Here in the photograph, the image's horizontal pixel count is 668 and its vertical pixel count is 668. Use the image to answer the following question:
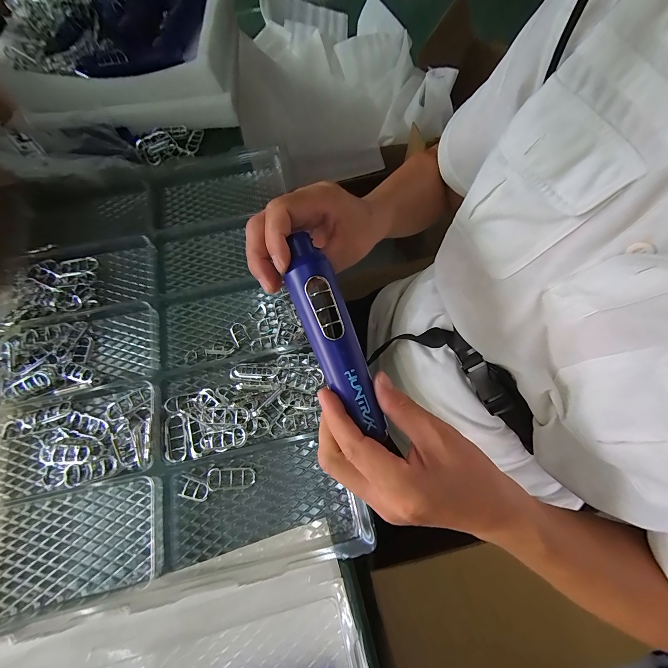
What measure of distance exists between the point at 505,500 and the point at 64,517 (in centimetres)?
43.6

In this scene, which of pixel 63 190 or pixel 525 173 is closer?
pixel 525 173

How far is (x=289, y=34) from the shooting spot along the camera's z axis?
961mm

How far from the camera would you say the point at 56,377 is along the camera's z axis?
14.29 inches

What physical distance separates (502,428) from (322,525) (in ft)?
0.713

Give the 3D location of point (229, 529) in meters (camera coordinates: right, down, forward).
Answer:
(-0.111, 0.208, 0.313)

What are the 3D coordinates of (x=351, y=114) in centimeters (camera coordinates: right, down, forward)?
(5.5, -70.5, 94.6)

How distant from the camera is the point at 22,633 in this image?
270mm

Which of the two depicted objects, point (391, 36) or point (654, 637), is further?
point (391, 36)

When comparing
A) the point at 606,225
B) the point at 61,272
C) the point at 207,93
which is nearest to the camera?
the point at 606,225

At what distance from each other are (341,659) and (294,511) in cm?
13.2

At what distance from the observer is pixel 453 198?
0.439 metres

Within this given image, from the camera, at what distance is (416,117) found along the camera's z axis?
0.952 metres

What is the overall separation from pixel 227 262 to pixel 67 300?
215mm

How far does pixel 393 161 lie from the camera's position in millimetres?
948

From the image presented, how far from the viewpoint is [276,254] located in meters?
0.220

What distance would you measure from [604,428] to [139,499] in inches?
17.60

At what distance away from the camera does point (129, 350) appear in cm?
38.3

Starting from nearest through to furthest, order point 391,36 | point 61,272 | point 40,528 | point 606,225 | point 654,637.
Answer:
point 606,225 → point 654,637 → point 40,528 → point 61,272 → point 391,36

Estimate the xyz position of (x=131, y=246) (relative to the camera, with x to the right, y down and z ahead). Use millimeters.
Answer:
(-293, -127, 428)

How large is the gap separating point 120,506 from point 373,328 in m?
0.410

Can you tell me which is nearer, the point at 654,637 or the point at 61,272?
the point at 654,637

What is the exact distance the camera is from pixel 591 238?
21.8 centimetres
